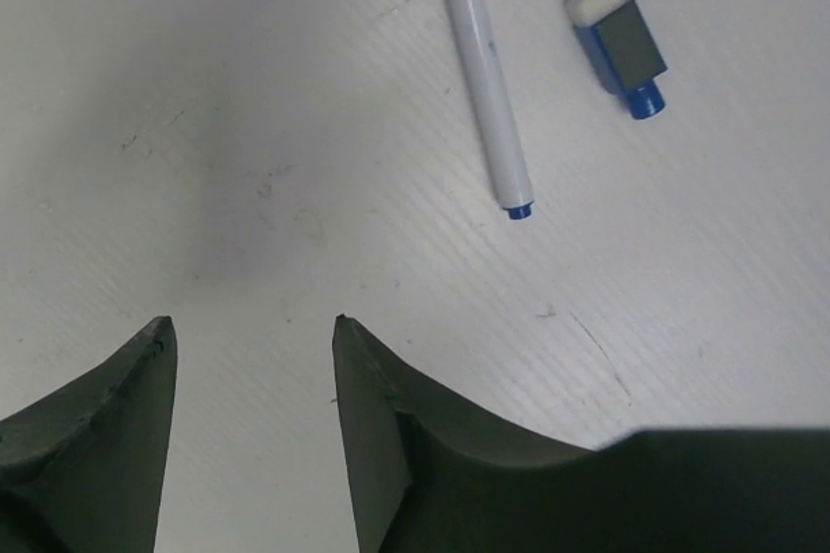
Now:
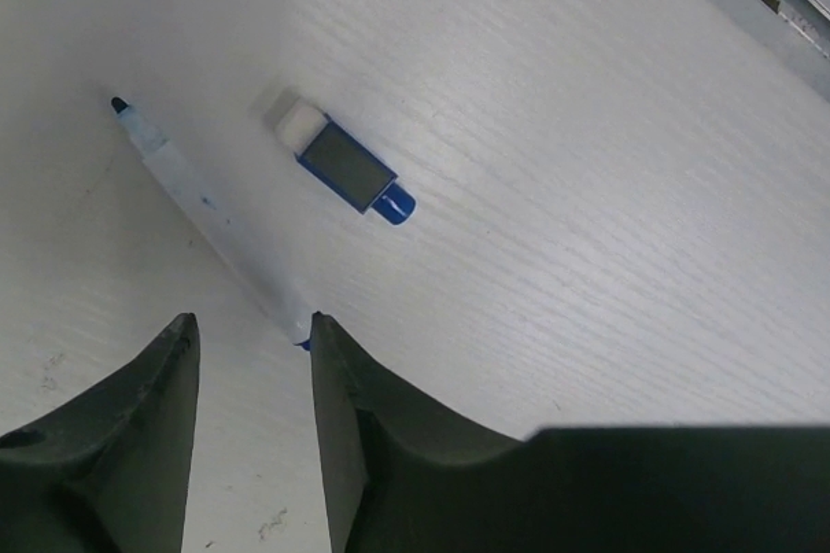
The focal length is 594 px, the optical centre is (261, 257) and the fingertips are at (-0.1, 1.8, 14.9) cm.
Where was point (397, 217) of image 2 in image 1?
[643, 113]
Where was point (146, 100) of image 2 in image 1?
out of view
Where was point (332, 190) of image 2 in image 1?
[606, 66]
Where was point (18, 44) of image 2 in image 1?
out of view
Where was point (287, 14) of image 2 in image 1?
out of view
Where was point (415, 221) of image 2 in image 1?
[656, 123]
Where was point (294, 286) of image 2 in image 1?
[524, 155]
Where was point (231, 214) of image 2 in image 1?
[505, 66]
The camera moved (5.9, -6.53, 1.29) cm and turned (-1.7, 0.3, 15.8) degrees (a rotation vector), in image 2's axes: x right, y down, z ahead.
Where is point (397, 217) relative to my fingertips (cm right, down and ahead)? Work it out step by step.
Match in image 1: (643, 113)
Lens distortion: small
Without the rotation = (643, 113) rotated by (1.7, -0.3, -15.8) degrees = (586, -4)
Disparity in y = -4 - 217 = -221 px
Pixels from centre = -4 - 257 = -261 px
Depth = (focal length * move down - pixels from centre * move ahead) / disparity = (594 * (-6.53) - (-261) * 1.29) / (-221) = (-3878.82 - (-336.69)) / (-221) = -3542.13 / (-221) = 16.0 cm
Right of the camera = (x - centre x) * depth / focal length = (397 - 261) * 16.0 / 594 = 3.7 cm
Down from the camera = (y - centre y) * depth / focal length = (217 - 257) * 16.0 / 594 = -1.1 cm
Offset = (right, down, depth) - fingertips = (3.7, -1.1, 16.0) - (-0.1, 1.8, 14.9) = (3.8, -2.9, 1.1) cm
Is that point where the fingertips would close? no
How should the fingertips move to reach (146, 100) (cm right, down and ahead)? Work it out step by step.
Match in image 1: out of view, so can't triangulate
Depth by eye: about 14.6 cm
Right of the camera = (x - centre x) * depth / focal length = (146 - 261) * 14.6 / 594 = -2.8 cm
Down from the camera = (y - centre y) * depth / focal length = (100 - 257) * 14.6 / 594 = -3.9 cm
Offset = (right, down, depth) - fingertips = (-2.8, -3.9, 14.6) - (-0.1, 1.8, 14.9) = (-2.7, -5.7, -0.3) cm
Is that point where the fingertips would close? no
